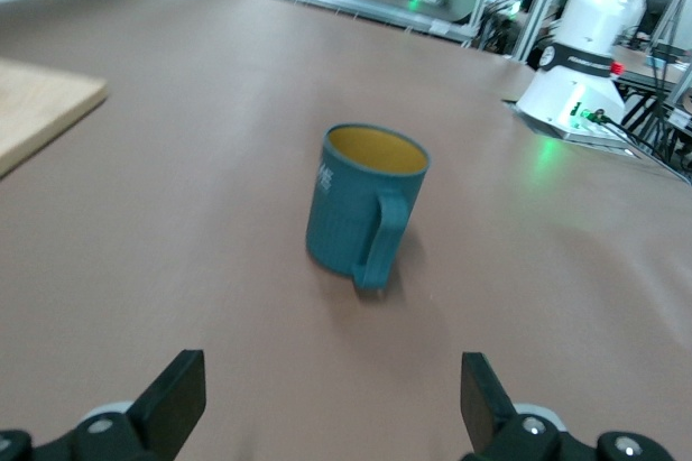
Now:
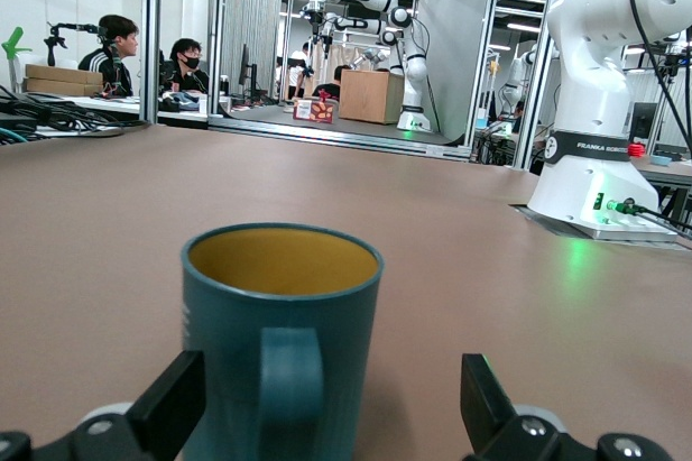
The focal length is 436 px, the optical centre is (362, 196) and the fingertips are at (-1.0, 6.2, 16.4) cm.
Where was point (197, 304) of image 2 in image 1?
[337, 170]
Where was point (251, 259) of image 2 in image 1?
[364, 147]
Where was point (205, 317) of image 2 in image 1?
[342, 178]
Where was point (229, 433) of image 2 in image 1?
[347, 237]
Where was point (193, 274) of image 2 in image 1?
[332, 152]
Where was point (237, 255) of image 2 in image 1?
[357, 143]
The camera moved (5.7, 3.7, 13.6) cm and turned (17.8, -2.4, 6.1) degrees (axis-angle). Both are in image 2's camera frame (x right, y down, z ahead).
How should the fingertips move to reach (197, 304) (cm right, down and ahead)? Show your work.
In image 1: (337, 170)
Lens distortion: small
Without the rotation = (337, 170) rotated by (-17.8, 2.4, -6.1) degrees = (360, 309)
Parallax in x = 360 - 197 = 163 px
Pixels from centre = 360 - 362 = -2 px
Depth = (focal length * move right - pixels from centre * move ahead) / parallax = (436 * 5.7 - (-2) * 13.6) / 163 = (2485.2 - (-27.2)) / 163 = 2512.4 / 163 = 15.4 cm
Right of the camera = (x - centre x) * depth / focal length = (197 - 362) * 15.4 / 436 = -5.8 cm
Down from the camera = (y - centre y) * depth / focal length = (304 - 196) * 15.4 / 436 = 3.8 cm
From the fingertips = (right, down, depth) - fingertips = (-5.8, 3.8, 15.4) - (-1.0, 6.2, 16.4) = (-4.8, -2.4, -1.0) cm
Between the fingers? no
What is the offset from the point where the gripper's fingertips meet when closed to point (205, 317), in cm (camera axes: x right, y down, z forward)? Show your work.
In image 1: (342, 178)
Lens distortion: small
Without the rotation = (342, 178) rotated by (-17.8, 2.4, -6.1) degrees = (366, 317)
Parallax in x = 366 - 205 = 161 px
Pixels from centre = 366 - 362 = 4 px
Depth = (focal length * move right - pixels from centre * move ahead) / parallax = (436 * 5.7 - 4 * 13.6) / 161 = (2485.2 - 54.4) / 161 = 2430.8 / 161 = 15.1 cm
Right of the camera = (x - centre x) * depth / focal length = (205 - 362) * 15.1 / 436 = -5.4 cm
Down from the camera = (y - centre y) * depth / focal length = (317 - 196) * 15.1 / 436 = 4.2 cm
From the fingertips = (right, down, depth) - fingertips = (-5.4, 4.2, 15.1) - (-1.0, 6.2, 16.4) = (-4.4, -2.0, -1.3) cm
Between the fingers? no
